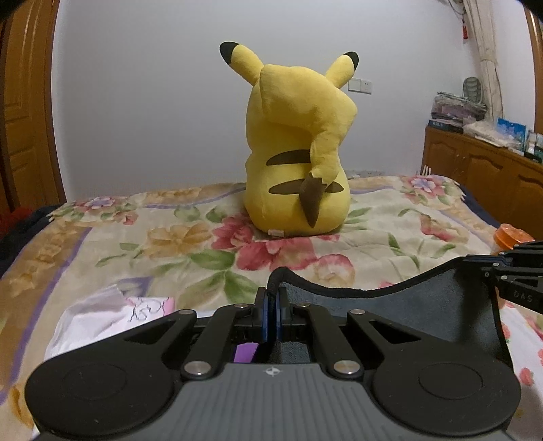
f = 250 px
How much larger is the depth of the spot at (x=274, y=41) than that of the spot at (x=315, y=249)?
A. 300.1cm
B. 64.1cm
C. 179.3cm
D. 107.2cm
B. 64.1cm
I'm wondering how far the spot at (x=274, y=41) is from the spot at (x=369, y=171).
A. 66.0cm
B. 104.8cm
B. 104.8cm
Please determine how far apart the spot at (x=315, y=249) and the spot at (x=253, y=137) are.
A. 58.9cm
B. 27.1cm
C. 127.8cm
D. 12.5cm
B. 27.1cm
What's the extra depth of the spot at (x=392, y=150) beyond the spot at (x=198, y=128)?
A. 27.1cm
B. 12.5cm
A. 27.1cm
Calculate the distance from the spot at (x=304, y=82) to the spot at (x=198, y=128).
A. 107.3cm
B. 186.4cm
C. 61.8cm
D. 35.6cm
A. 107.3cm
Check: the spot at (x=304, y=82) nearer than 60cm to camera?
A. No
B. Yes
B. Yes
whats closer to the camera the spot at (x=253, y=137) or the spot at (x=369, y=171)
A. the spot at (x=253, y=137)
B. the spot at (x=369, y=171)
A. the spot at (x=253, y=137)
